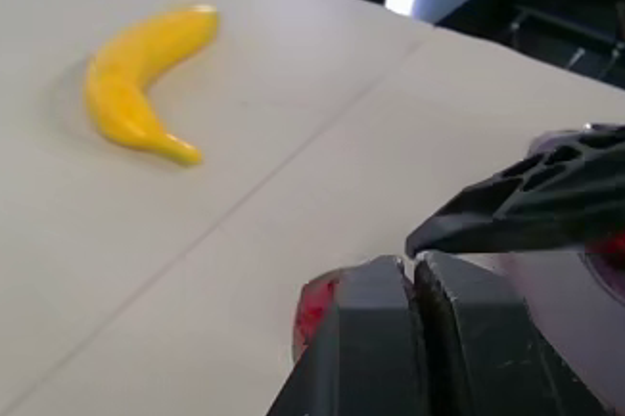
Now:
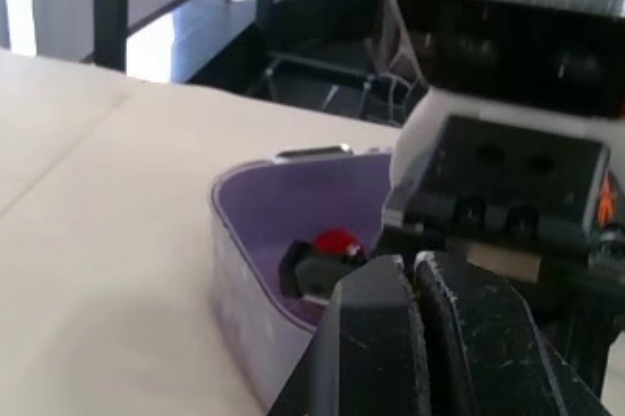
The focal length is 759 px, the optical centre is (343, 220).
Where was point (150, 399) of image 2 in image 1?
hidden
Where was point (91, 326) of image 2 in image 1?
hidden
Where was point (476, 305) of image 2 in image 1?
on the gripper
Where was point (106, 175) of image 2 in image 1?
[401, 117]
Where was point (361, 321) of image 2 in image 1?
on the gripper
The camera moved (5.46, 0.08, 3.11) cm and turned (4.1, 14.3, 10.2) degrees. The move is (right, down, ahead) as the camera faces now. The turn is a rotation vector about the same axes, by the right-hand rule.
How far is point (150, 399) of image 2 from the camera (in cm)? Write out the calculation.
Same point in image 1: hidden, so can't triangulate
Depth ≈ 34.2 cm
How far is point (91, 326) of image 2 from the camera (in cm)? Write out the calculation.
Same point in image 1: hidden, so can't triangulate
Depth ≈ 37.6 cm
